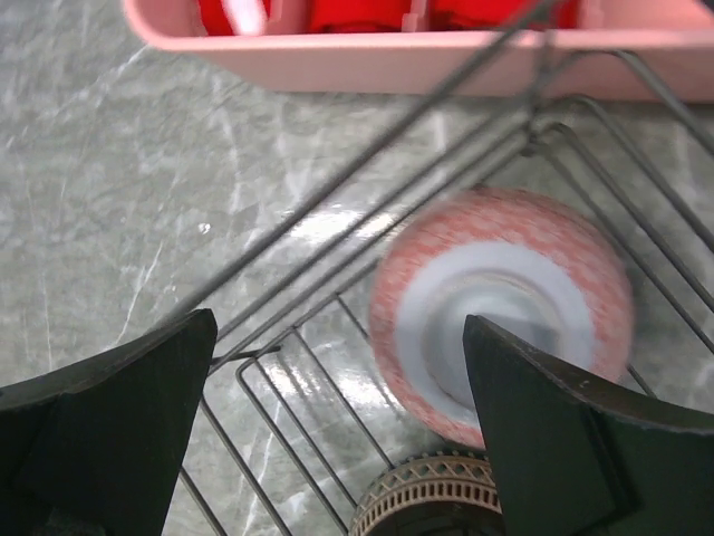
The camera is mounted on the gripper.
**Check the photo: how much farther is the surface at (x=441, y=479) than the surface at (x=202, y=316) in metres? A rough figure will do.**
Depth difference is 0.06 m.

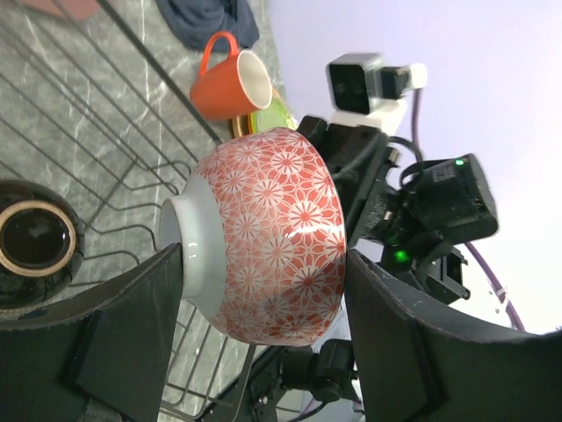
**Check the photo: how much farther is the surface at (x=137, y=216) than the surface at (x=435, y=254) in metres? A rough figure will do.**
Depth difference is 0.10 m.

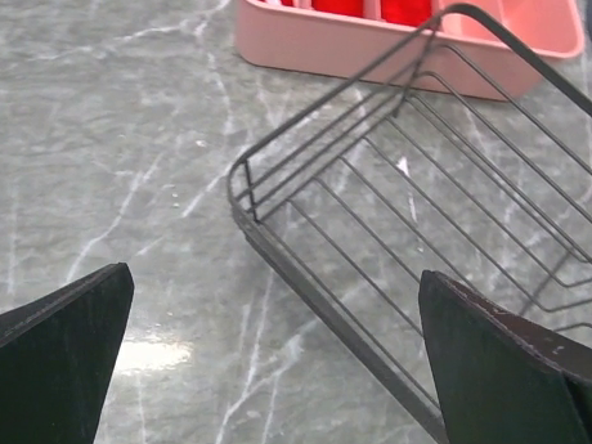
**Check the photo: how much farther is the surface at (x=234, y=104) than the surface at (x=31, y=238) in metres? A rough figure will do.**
Depth difference is 0.07 m.

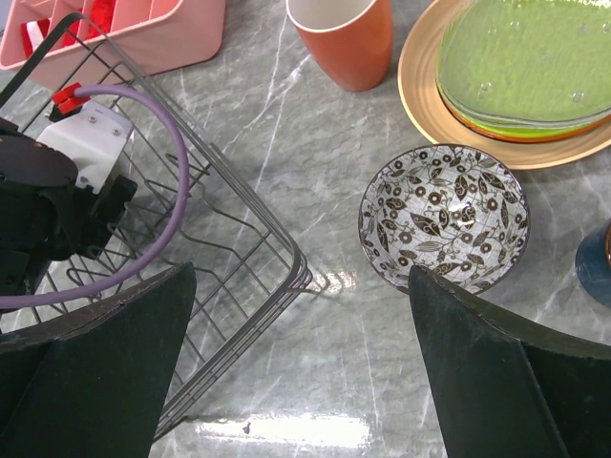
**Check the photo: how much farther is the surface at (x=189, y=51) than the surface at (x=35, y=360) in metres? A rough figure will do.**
Depth difference is 0.38 m.

